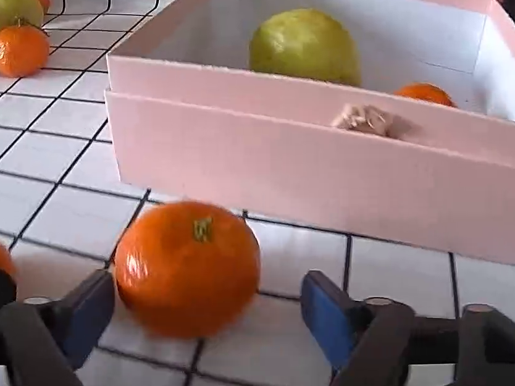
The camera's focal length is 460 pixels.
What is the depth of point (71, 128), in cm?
26.4
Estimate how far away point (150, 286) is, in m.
0.12
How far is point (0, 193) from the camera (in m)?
0.22
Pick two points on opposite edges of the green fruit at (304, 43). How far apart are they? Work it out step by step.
Actual span ≈ 5.8 cm
Endpoints: (252, 36), (357, 51)
Span in pixels = √((357 − 252)² + (51 − 36)²) = 106 px
